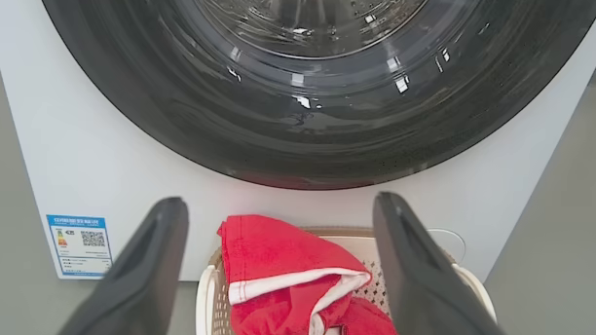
Question: The point at (337, 202) is how far from the camera?
Answer: 58.1 cm

Question: how far apart the point at (338, 256) and the point at (566, 42)
Answer: 31.6 cm

Question: Depth to the point at (566, 42), please.
Answer: 44.1 cm

Question: How far away does the point at (341, 299) sit from the point where this was shot?
Answer: 51.9 cm

Question: how far is the point at (337, 202) from the point at (540, 77) in real life
Answer: 26.1 cm

